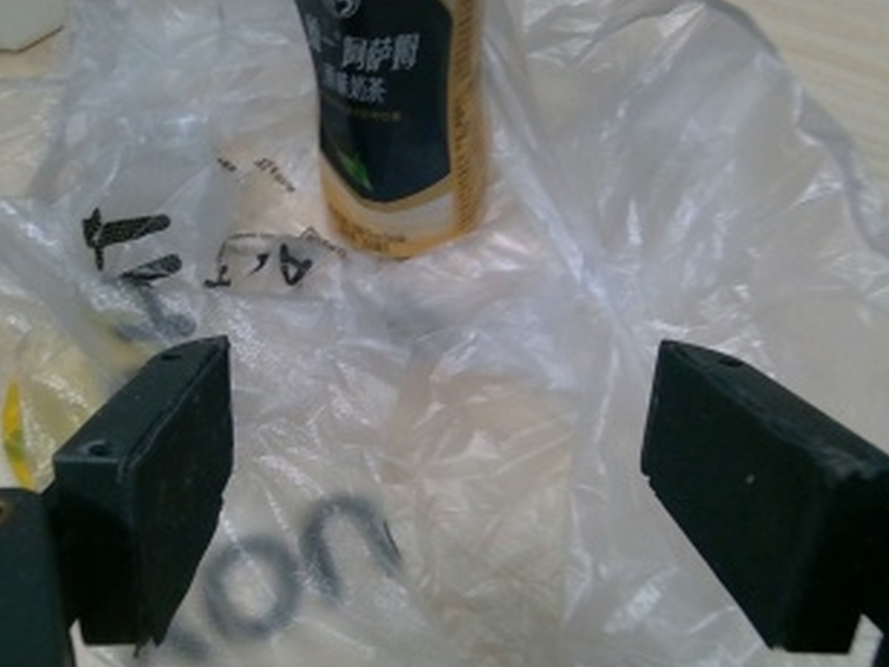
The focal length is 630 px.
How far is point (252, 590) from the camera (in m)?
0.169
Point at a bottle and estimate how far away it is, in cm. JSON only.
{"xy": [393, 33], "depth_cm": 15.5}
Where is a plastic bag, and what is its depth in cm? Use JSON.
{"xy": [448, 541], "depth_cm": 17.1}
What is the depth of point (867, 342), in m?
0.191
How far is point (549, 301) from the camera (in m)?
0.207
